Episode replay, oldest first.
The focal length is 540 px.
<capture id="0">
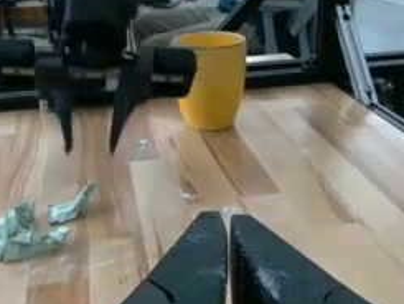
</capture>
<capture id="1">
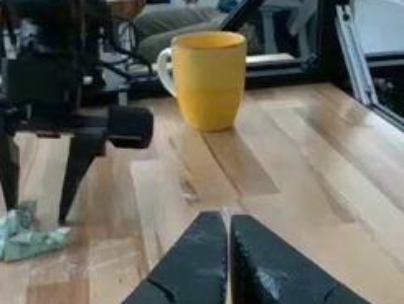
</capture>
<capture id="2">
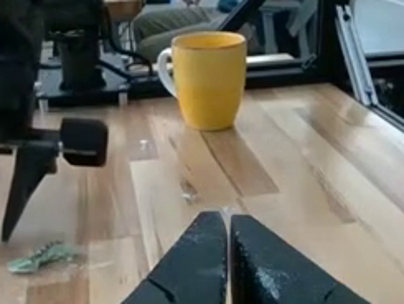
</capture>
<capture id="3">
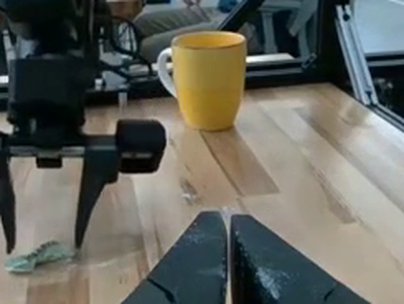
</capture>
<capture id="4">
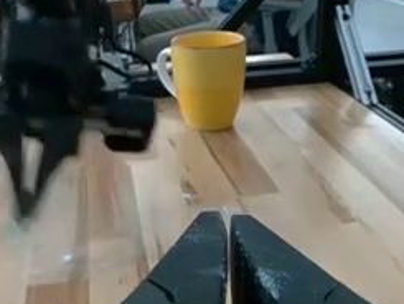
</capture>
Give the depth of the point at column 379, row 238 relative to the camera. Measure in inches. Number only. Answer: 16.7
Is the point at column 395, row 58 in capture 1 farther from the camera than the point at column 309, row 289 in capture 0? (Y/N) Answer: Y
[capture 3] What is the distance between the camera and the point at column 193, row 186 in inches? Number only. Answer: 20.1
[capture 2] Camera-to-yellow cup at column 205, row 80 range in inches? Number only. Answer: 23.7
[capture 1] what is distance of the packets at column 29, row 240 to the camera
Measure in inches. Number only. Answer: 16.6
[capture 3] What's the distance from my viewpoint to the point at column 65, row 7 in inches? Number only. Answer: 15.6
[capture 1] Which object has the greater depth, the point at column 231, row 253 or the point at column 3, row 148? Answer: point at column 3, row 148
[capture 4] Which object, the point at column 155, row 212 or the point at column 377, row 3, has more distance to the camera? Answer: point at column 377, row 3
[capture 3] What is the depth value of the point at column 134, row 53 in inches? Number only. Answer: 31.3
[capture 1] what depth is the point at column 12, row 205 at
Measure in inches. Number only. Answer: 17.5
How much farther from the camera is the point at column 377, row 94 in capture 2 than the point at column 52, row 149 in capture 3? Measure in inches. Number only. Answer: 11.1
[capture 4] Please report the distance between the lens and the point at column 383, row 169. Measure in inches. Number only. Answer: 21.0
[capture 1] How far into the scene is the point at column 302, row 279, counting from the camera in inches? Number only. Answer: 3.0
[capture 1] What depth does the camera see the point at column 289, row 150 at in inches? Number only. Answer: 22.7
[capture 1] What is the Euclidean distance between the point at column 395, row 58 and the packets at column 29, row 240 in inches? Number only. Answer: 23.2
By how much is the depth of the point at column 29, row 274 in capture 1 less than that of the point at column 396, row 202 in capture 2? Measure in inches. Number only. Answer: 3.3
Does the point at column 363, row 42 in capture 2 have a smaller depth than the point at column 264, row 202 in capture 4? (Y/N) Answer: N
